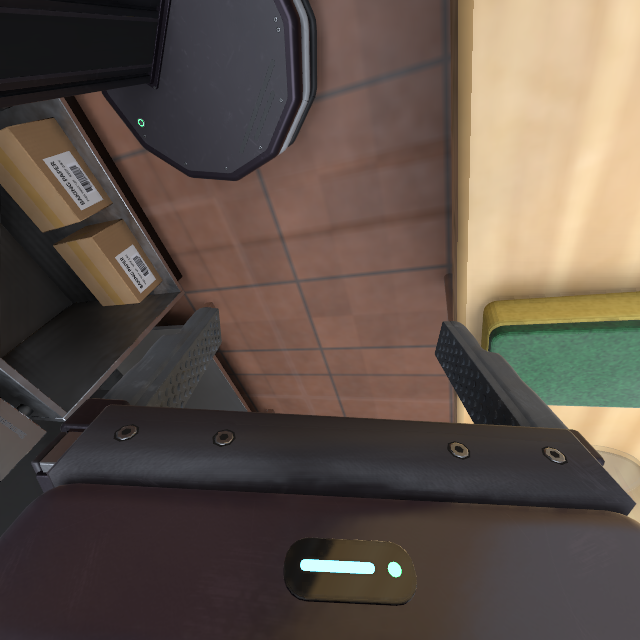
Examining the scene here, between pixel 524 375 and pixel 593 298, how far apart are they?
0.056 meters

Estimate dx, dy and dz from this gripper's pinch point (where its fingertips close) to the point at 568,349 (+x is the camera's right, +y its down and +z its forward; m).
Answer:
(0.130, 0.010, 0.010)

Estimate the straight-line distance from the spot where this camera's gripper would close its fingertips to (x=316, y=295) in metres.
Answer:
1.225

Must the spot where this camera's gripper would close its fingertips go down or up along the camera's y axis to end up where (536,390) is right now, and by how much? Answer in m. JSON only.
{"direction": "down", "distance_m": 0.038}

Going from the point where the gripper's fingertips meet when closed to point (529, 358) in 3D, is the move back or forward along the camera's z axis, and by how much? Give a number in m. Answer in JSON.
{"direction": "forward", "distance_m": 0.020}

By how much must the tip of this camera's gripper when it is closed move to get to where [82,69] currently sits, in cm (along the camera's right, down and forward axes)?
(-41.8, -44.2, 39.4)

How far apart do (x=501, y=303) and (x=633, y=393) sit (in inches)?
3.43

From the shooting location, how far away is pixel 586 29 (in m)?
0.119

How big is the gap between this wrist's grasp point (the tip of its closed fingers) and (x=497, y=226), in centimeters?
10.6

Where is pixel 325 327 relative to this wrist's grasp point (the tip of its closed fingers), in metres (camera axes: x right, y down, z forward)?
(0.021, 0.029, 1.332)

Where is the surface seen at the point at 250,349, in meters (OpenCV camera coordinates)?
(-0.375, 0.159, 1.725)

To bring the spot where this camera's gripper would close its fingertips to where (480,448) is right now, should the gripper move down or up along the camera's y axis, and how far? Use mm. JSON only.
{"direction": "down", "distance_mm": 22}

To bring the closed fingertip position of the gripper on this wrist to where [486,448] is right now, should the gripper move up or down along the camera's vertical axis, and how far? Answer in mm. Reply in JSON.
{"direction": "down", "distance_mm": 22}

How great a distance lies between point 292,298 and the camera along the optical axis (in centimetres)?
142.5

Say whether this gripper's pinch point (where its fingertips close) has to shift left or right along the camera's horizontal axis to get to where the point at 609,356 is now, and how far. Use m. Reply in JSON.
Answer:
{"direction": "right", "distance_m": 0.149}

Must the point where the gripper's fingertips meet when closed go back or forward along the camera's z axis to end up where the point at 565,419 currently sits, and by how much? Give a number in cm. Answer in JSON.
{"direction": "forward", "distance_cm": 9.1}

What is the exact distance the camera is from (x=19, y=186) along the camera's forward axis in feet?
3.307

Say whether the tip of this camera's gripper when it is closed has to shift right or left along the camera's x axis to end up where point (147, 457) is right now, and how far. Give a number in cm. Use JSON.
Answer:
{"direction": "left", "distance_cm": 3.9}

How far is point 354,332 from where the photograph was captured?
1475 millimetres

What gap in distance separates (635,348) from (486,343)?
68mm
